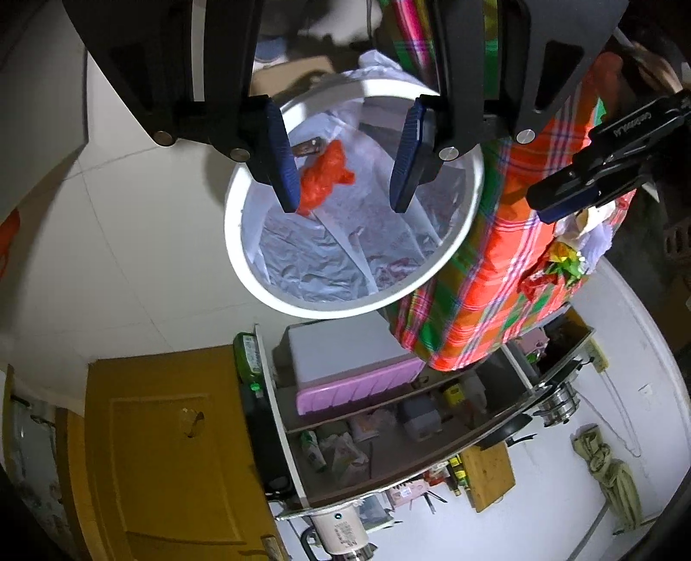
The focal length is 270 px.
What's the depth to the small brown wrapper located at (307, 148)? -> Around 12.8 inches
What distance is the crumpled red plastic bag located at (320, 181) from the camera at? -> Around 14.0 inches
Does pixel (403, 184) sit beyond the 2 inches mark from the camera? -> Yes
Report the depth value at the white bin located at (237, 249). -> Around 7.4 inches
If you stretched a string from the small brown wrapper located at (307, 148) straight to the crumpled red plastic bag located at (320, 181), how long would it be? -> Around 2.0 inches
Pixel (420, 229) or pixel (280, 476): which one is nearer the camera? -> Pixel (420, 229)
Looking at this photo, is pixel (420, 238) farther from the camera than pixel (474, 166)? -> Yes
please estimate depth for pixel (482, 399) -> Around 43.1 inches
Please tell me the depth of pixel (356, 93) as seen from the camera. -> Around 5.4 inches
